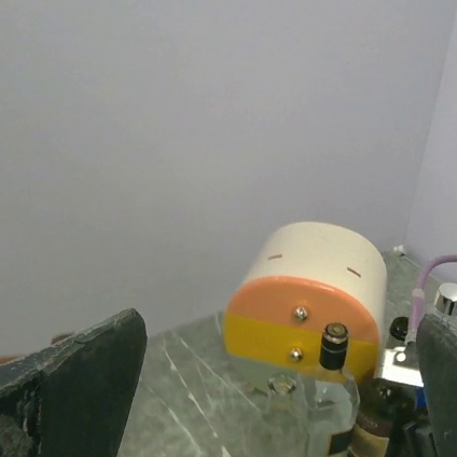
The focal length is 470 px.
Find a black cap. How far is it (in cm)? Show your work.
Location: (335, 336)
Endpoints: (332, 370), (336, 323)
Apparent size = √((336 - 332)² + (370 - 323)²) = 47 px
Real size ≈ 5.4 cm
Distance = focal length × real size / apparent size = 470 × 5.4 / 47 = 54.0 cm
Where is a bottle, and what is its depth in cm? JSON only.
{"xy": [329, 387], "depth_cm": 52.7}
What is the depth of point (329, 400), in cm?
52.6
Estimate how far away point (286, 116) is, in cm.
80.4
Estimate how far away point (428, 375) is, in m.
0.13
